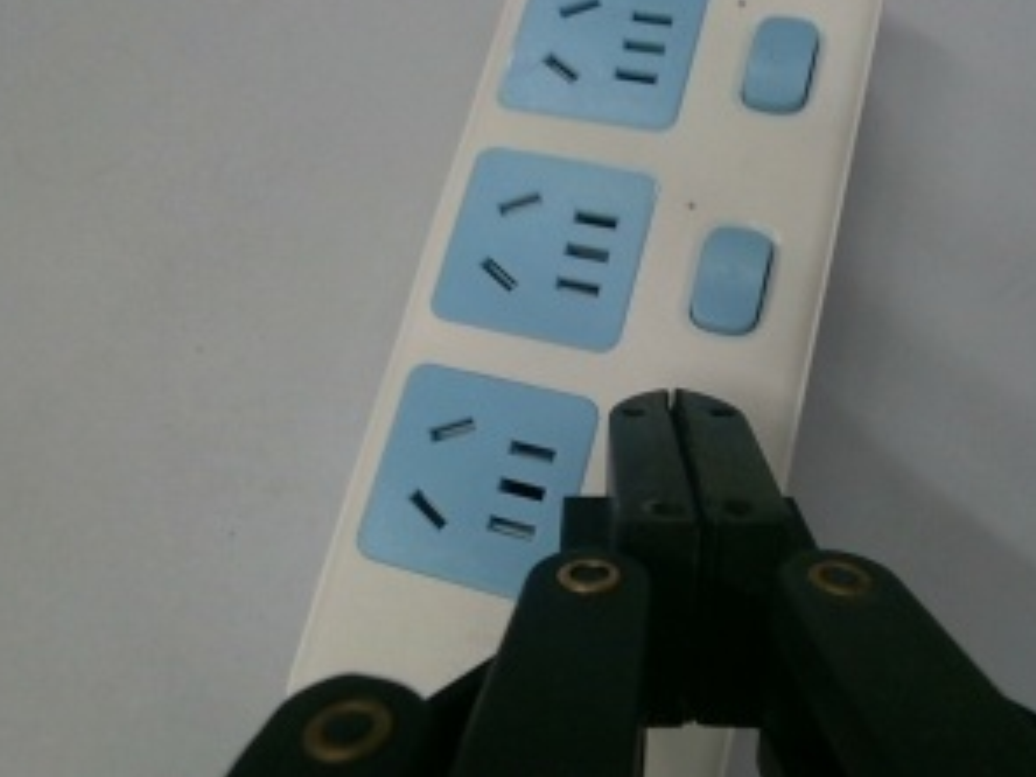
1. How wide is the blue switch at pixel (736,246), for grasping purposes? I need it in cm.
1.1 centimeters
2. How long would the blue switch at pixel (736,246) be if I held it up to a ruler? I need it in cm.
1.8 centimeters
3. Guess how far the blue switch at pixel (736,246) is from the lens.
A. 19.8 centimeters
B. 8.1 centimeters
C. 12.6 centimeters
C
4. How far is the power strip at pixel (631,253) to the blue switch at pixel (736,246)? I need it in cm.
1.7 centimeters
